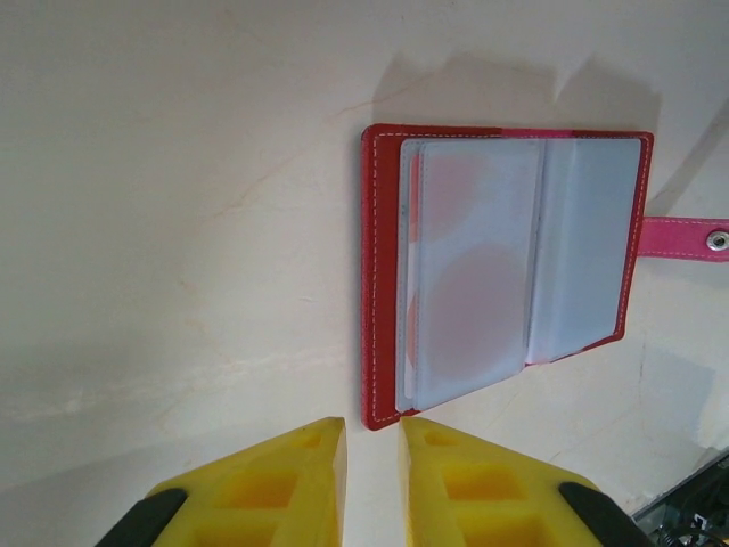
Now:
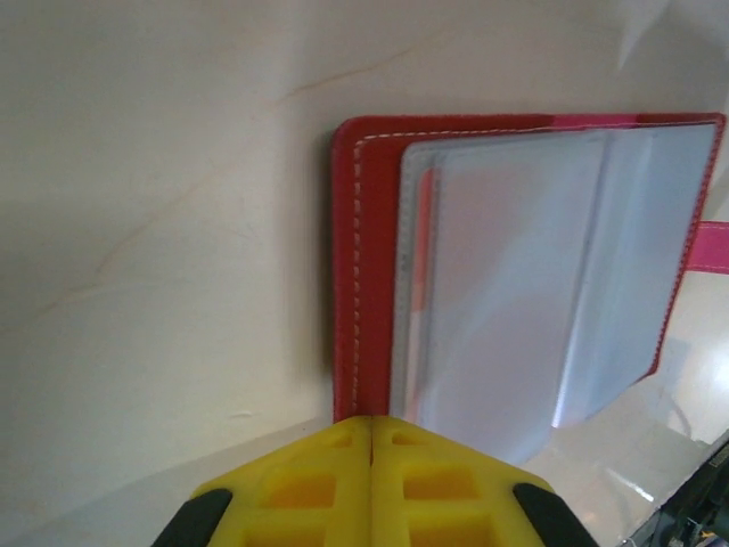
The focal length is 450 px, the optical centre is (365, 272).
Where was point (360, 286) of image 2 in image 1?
[378, 222]
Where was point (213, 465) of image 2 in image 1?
[289, 329]
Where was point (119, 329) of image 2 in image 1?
[249, 232]
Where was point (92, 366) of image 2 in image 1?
[235, 250]
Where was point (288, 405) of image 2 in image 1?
[334, 299]
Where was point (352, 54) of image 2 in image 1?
[373, 92]
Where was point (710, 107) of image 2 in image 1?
[640, 128]
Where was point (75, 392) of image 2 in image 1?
[226, 263]
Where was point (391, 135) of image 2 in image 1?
[394, 134]
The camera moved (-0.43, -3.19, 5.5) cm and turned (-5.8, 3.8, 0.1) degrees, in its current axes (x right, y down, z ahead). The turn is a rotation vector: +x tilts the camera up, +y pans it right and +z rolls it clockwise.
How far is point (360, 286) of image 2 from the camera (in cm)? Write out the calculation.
Match in image 1: (378, 222)
Lens distortion: small
Without the rotation = (378, 222) rotated by (5.8, -3.8, -0.1) degrees = (348, 175)
Disparity in y = 175 - 286 = -111 px
Pixels from centre = 175 - 272 = -97 px
Depth = (focal length * move down - pixels from centre * move ahead) / disparity = (450 * (-3.19) - (-97) * 5.5) / (-111) = (-1435.5 - (-533.5)) / (-111) = -902 / (-111) = 8.1 cm
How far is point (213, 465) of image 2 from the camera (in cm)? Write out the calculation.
Match in image 1: (289, 329)
Lens distortion: small
Without the rotation = (289, 329) rotated by (5.8, -3.8, -0.1) degrees = (259, 284)
Disparity in y = 284 - 465 = -181 px
Pixels from centre = 284 - 272 = 12 px
Depth = (focal length * move down - pixels from centre * move ahead) / disparity = (450 * (-3.19) - 12 * 5.5) / (-181) = (-1435.5 - 66) / (-181) = -1501.5 / (-181) = 8.3 cm
